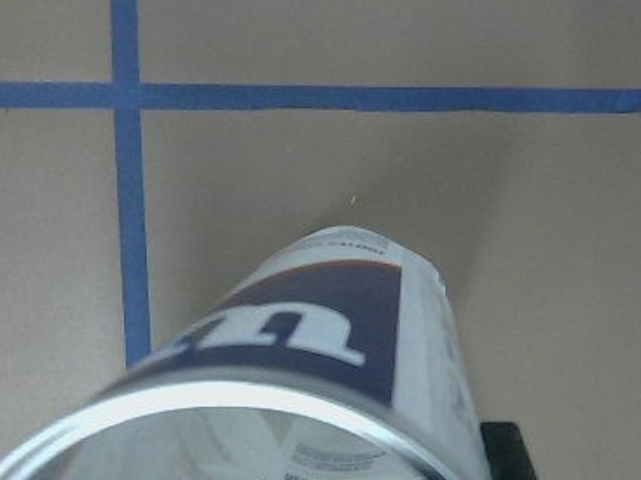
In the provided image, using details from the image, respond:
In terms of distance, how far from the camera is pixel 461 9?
320 millimetres

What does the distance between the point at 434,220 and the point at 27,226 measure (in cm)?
15.6

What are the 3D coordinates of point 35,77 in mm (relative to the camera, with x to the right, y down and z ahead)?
(-105, -60, 324)

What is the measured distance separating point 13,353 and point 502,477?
0.247 metres

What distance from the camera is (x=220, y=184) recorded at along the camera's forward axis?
1.070 ft

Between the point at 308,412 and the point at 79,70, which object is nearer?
the point at 308,412

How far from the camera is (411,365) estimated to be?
0.497 ft

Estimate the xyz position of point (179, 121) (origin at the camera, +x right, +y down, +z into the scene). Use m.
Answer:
(-0.053, -0.045, 0.325)

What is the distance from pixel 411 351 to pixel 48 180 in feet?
0.691

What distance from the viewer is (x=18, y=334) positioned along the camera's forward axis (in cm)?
33.1

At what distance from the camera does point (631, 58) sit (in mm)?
321

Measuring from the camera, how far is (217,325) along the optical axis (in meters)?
0.156

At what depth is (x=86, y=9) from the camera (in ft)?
1.058

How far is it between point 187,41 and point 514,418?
0.651 ft

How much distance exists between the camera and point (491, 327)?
329 mm

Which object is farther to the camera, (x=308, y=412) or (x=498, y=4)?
(x=498, y=4)

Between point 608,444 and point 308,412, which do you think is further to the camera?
point 608,444

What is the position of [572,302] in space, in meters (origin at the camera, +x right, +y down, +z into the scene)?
(0.104, 0.026, 0.328)

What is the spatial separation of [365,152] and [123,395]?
21.1cm

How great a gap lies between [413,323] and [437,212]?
14.8 cm

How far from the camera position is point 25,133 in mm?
326
